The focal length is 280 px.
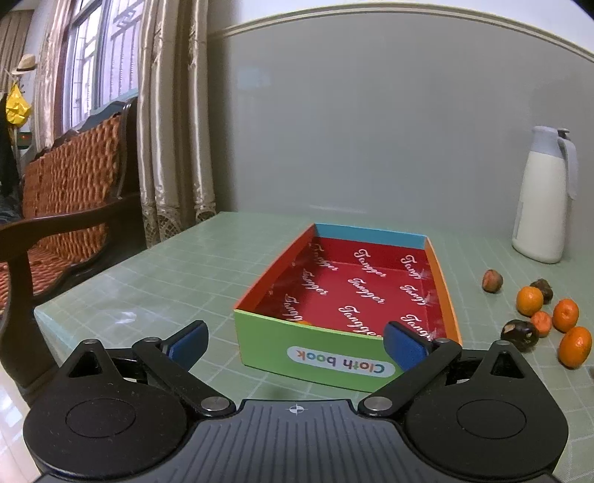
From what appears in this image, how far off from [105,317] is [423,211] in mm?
624

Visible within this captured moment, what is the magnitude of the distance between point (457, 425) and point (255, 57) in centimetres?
79.3

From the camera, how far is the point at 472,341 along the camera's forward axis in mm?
233

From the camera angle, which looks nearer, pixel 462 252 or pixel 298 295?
pixel 298 295

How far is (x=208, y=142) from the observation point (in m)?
0.661

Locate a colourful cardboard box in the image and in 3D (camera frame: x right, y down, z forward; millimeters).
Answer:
(312, 355), at (11, 69, 187)

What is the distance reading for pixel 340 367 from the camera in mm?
184

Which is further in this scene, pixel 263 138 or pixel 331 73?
pixel 263 138

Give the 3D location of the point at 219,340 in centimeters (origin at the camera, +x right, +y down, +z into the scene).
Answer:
(-7.3, 7.9, 24.8)

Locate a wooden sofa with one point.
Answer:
(63, 208)

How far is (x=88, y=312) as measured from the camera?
268 millimetres

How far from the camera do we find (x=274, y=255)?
44.0 centimetres

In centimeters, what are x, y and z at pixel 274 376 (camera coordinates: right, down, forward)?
(-1.8, 9.5, 20.7)

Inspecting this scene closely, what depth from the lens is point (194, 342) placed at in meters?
0.113

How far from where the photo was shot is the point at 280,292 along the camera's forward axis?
0.293 metres

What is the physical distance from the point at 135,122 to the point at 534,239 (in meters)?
1.041

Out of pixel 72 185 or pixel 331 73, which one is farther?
pixel 72 185

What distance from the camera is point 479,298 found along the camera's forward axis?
0.994 ft

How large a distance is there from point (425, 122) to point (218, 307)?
549 mm
